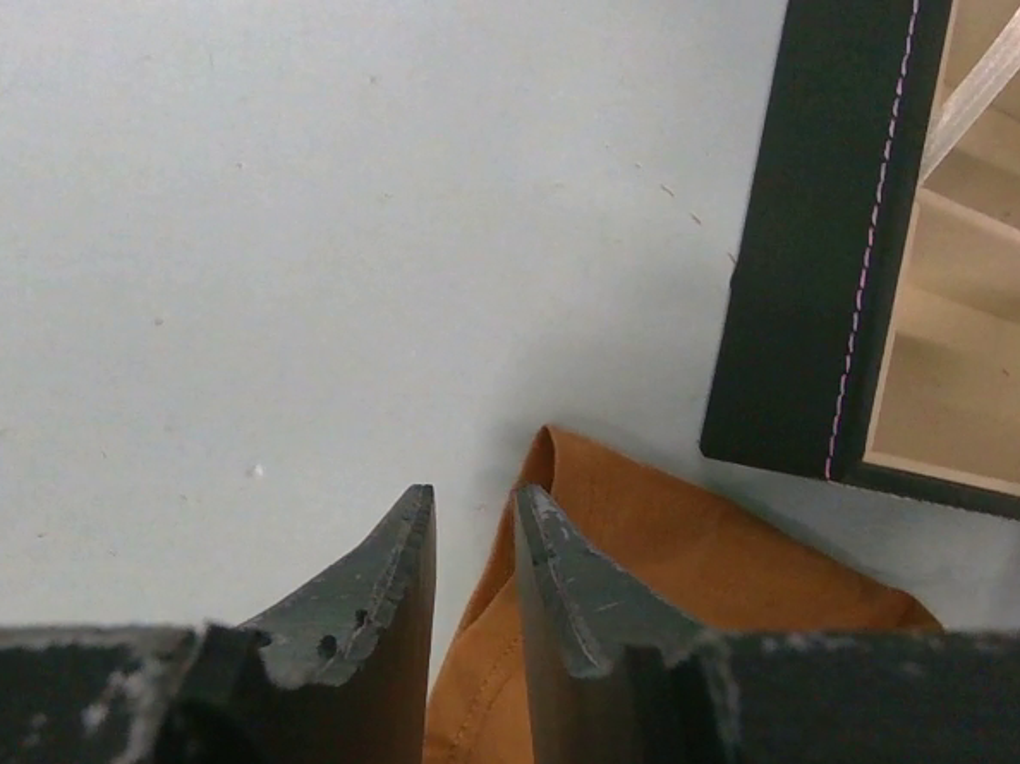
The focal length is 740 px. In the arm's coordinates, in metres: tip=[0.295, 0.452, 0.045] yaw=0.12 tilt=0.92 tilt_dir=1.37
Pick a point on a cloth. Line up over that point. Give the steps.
Cloth: at (710, 557)
Going straight down, the gripper lands at: (432, 485)
Error right in the image ~ 0.072 m
Error up in the image ~ -0.022 m
Image right, in the arm's axes = (cos(yaw), sin(yaw)) = (cos(0.12), sin(0.12)) = (0.993, 0.120)
Image up, in the arm's axes = (-sin(yaw), cos(yaw)) = (-0.120, 0.993)
Move = error right * image right + error up * image up = 0.072 * (0.993, 0.120) + (-0.022) * (-0.120, 0.993) = (0.074, -0.013) m
New position = tip + move = (0.295, 0.452) + (0.074, -0.013) = (0.369, 0.439) m
Length of the move = sqrt(0.074**2 + (-0.013)**2) = 0.075 m
Lined up before moving (within 0.02 m)? 0.075 >= 0.02, so no
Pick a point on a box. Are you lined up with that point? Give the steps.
Box: at (959, 352)
Going straight down, the gripper lands at: (432, 485)
Error right in the image ~ 0.169 m
Error up in the image ~ 0.034 m
Image right, in the arm's axes = (cos(yaw), sin(yaw)) = (cos(0.12), sin(0.12)) = (0.993, 0.120)
Image up, in the arm's axes = (-sin(yaw), cos(yaw)) = (-0.120, 0.993)
Move = error right * image right + error up * image up = 0.169 * (0.993, 0.120) + 0.034 * (-0.120, 0.993) = (0.164, 0.054) m
New position = tip + move = (0.295, 0.452) + (0.164, 0.054) = (0.459, 0.506) m
Length of the move = sqrt(0.164**2 + 0.054**2) = 0.173 m
Lined up (within 0.02 m)? 0.173 >= 0.02, so no
